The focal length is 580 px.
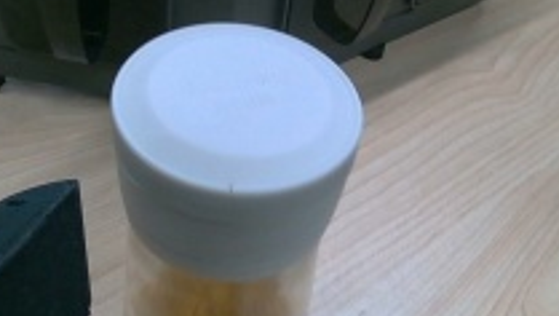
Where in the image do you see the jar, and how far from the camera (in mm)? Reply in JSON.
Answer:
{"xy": [236, 218], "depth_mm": 126}

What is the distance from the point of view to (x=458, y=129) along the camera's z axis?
1.197 feet

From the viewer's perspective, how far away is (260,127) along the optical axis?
13.3 centimetres

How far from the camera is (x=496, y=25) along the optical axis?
0.46 meters

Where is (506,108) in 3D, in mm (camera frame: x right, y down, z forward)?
(150, -33, 386)

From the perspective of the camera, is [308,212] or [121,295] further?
[121,295]

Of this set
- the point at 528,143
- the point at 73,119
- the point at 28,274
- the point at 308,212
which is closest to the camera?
the point at 28,274

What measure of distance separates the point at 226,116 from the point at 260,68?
2.1 centimetres

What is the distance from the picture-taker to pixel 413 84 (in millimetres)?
390

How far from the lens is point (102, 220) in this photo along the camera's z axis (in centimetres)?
27.9

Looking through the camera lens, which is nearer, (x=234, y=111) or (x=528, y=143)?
(x=234, y=111)

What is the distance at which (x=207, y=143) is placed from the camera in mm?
127

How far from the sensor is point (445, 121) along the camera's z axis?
0.37m

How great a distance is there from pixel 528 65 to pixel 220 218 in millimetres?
364

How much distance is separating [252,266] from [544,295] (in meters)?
0.20

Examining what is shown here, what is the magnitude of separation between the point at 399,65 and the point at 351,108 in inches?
10.76

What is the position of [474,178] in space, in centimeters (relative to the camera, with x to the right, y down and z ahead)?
(11.2, 1.2, 33.7)

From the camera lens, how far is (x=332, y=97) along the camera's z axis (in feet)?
0.47
